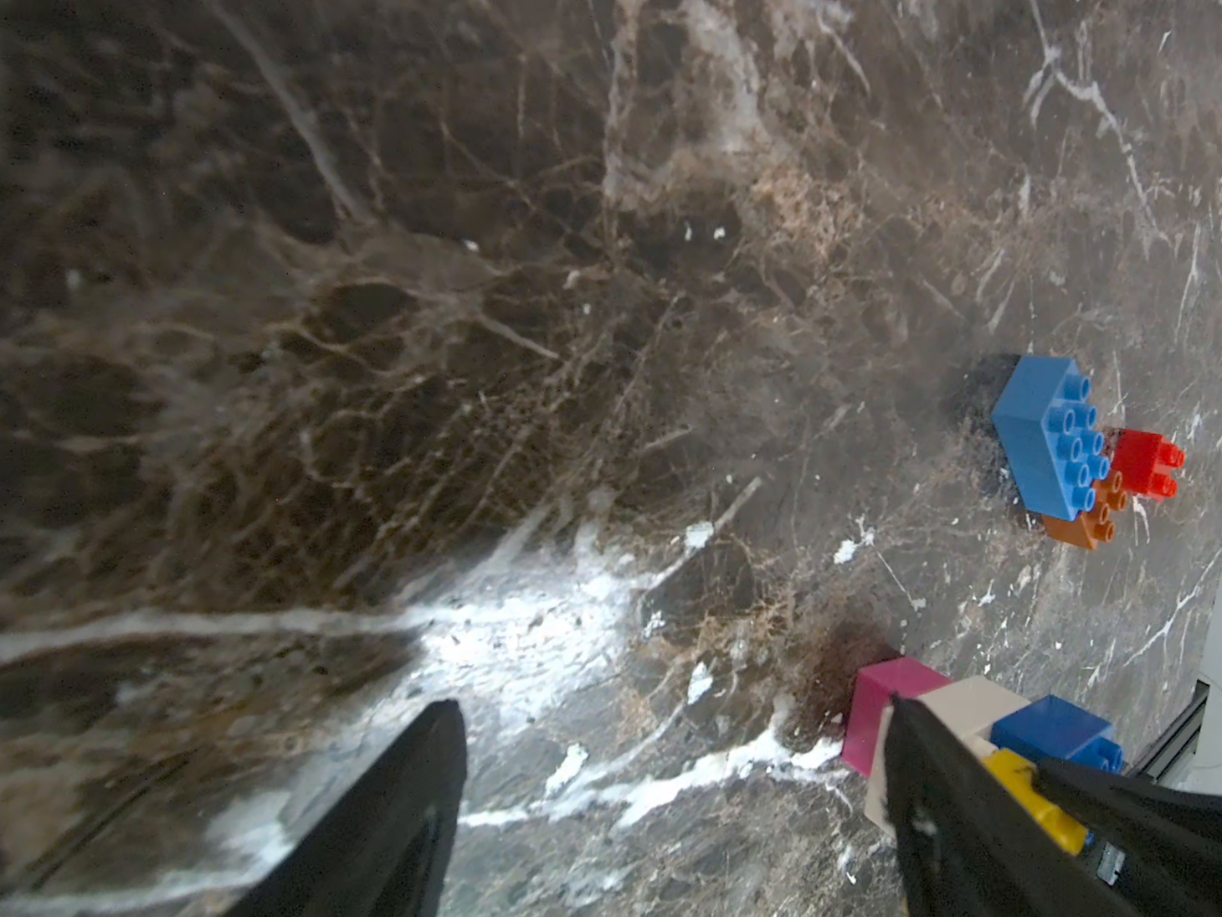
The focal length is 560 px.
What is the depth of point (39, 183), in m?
0.071
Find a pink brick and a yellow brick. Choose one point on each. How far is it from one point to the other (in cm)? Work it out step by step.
Pink brick: pixel (901, 677), depth ~ 19.5 cm
Yellow brick: pixel (1024, 772), depth ~ 15.9 cm
Difference across the image ~ 2.3 cm
Depth difference = 19.5 - 15.9 = 3.6 cm
Total distance = sqrt(difference across the image**2 + depth difference**2) = sqrt(2.3**2 + 3.6**2) = 4.3 cm
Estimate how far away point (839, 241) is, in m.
0.159
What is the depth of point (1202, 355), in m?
0.396
